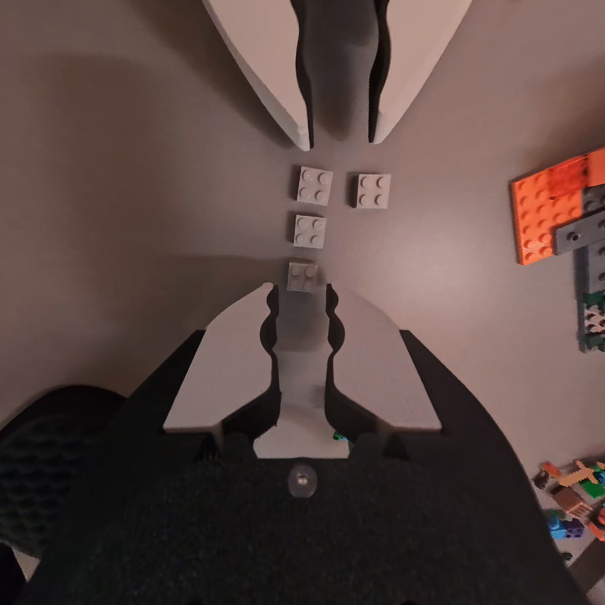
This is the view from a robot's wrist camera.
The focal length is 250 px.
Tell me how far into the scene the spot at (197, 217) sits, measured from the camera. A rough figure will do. about 5in
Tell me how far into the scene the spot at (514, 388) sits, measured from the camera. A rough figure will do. about 7in
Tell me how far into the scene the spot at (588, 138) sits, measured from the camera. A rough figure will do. about 5in
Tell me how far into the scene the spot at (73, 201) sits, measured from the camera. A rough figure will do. about 5in
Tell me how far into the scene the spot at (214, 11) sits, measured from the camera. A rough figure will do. about 3in
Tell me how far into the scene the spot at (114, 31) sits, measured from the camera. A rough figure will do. about 4in
